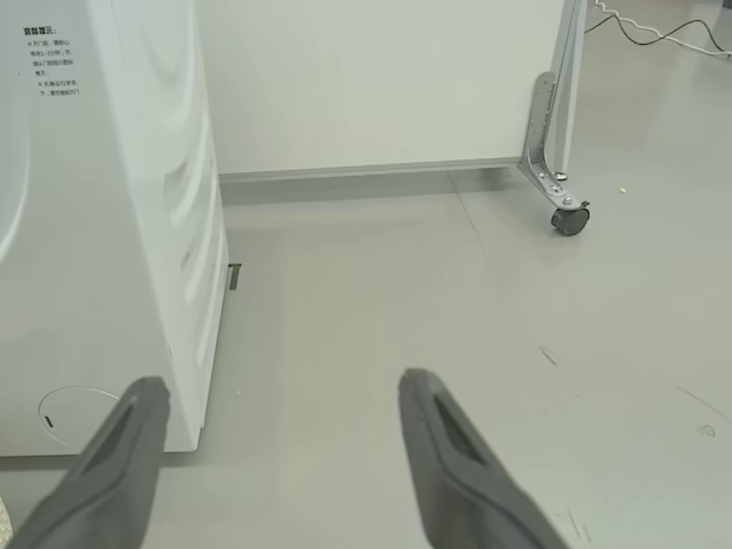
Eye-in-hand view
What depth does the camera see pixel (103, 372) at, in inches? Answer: 21.2
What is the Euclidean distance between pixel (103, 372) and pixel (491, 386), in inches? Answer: 18.4
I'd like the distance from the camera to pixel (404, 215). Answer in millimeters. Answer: 1136
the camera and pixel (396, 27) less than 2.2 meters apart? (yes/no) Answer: Yes
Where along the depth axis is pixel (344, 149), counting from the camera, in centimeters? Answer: 110.8
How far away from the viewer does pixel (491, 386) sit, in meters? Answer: 0.756
